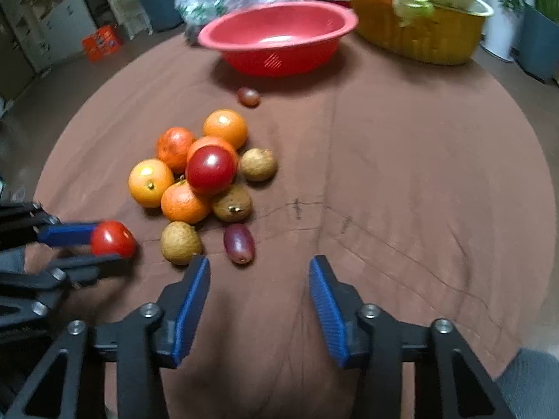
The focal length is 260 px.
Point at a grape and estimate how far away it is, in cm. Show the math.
Pixel: (239, 243)
Opposite edges: (235, 224), (243, 266)
Span in the image = sqrt((243 - 235)^2 + (266 - 224)^2) = 43 px
Actual span: about 2.7 cm
Distance from the camera = focal length * actual span / span in the image = 260 * 2.7 / 43 = 16.3 cm
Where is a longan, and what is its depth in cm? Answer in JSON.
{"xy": [181, 243], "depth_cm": 15.2}
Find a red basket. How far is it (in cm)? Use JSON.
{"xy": [278, 29], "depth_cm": 33.8}
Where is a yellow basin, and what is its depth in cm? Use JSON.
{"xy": [418, 24], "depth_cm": 22.4}
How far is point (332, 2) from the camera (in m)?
1.56
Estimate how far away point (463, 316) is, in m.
0.11
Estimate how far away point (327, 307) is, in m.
0.09
